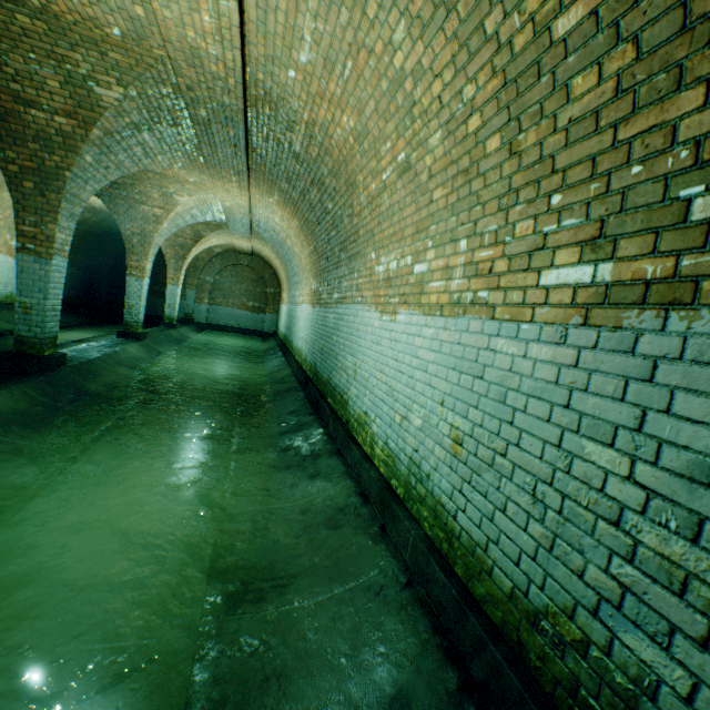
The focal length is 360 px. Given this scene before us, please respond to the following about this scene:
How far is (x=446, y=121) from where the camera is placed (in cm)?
253

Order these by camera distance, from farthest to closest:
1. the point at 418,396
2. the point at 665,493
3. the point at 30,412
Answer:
the point at 30,412, the point at 418,396, the point at 665,493

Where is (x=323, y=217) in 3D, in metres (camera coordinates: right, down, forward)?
(-0.58, -2.51, 6.50)

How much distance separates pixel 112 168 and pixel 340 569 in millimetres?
7250

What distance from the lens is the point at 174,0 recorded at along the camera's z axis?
3248mm

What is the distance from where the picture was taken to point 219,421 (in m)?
6.27

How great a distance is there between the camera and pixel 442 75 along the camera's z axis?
2.40m

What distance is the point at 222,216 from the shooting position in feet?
39.3

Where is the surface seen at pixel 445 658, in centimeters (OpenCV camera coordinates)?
(48, 160, 187)

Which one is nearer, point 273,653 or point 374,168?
point 273,653

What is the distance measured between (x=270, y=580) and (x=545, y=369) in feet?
7.84

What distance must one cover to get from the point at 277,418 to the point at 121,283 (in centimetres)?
1773

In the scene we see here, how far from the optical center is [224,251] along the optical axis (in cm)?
1919

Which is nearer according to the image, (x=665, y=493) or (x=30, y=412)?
(x=665, y=493)

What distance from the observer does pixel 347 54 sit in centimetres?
312

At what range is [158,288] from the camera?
19.6 metres

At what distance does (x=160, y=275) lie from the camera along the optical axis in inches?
770

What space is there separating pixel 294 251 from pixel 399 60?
8628 millimetres

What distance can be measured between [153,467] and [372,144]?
14.5 feet

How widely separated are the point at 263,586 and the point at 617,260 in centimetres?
291

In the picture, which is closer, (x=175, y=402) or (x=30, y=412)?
(x=30, y=412)

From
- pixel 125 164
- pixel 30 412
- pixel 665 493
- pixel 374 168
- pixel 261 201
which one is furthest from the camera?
pixel 261 201

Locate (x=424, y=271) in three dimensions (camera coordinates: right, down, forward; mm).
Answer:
(601, -726, 3078)
